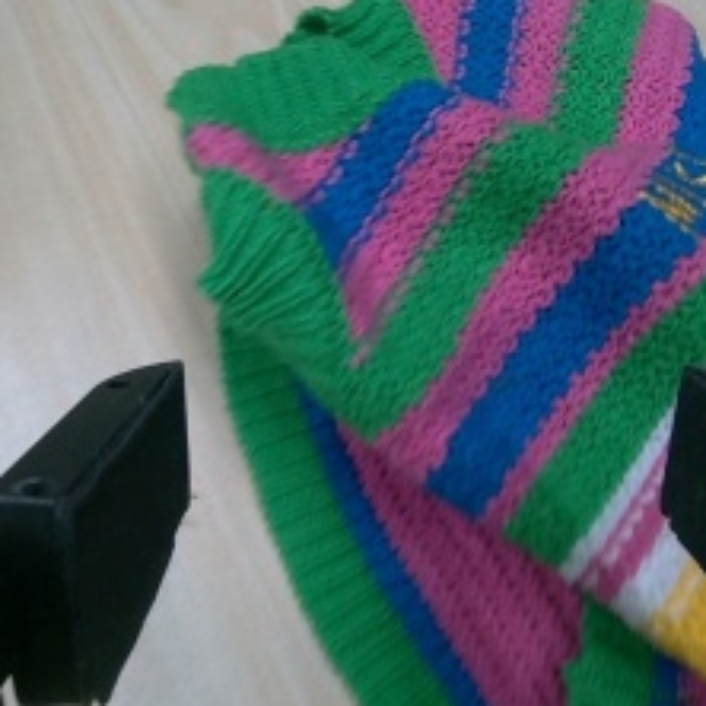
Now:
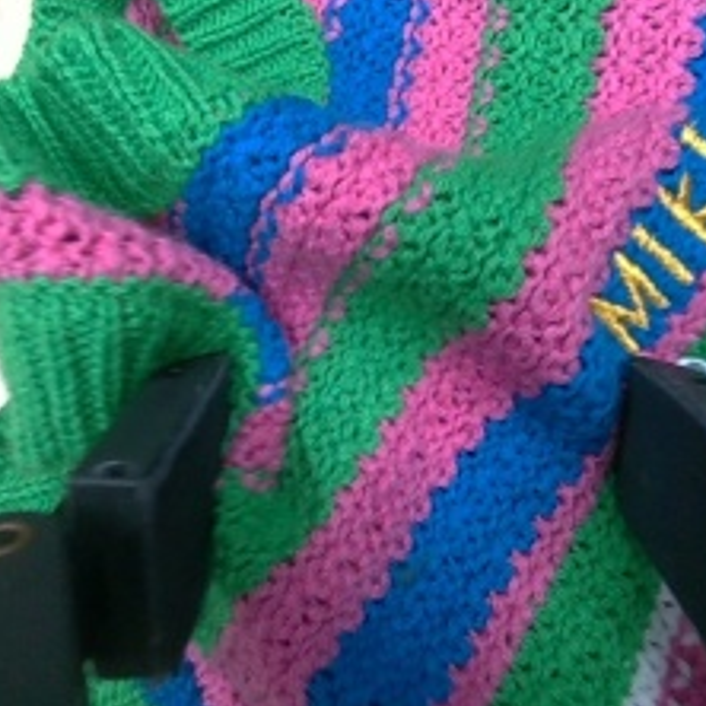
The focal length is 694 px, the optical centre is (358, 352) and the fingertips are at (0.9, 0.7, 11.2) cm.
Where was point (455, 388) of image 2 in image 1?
[532, 266]
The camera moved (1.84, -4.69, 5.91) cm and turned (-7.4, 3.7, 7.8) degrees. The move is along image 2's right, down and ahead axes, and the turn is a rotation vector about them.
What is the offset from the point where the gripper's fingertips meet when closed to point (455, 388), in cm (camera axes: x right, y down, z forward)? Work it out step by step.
Match in image 1: (532, 266)
Lens distortion: small
Corrected for the turn = (532, 266) rotated by (7.4, -3.7, -7.8) degrees = (470, 155)
Disparity in y = 155 - 388 = -233 px
Pixels from centre = 155 - 352 = -197 px
Depth = (focal length * move down - pixels from centre * move ahead) / disparity = (694 * (-4.69) - (-197) * 5.91) / (-233) = (-3254.86 - (-1164.27)) / (-233) = -2090.59 / (-233) = 9.0 cm
Right of the camera = (x - centre x) * depth / focal length = (455 - 358) * 9.0 / 694 = 1.3 cm
Down from the camera = (y - centre y) * depth / focal length = (388 - 352) * 9.0 / 694 = 0.5 cm
From the fingertips = (right, down, depth) - fingertips = (1.3, 0.5, 9.0) - (0.9, 0.7, 11.2) = (0.4, -0.2, -2.2) cm
Is that point where the fingertips would close? yes
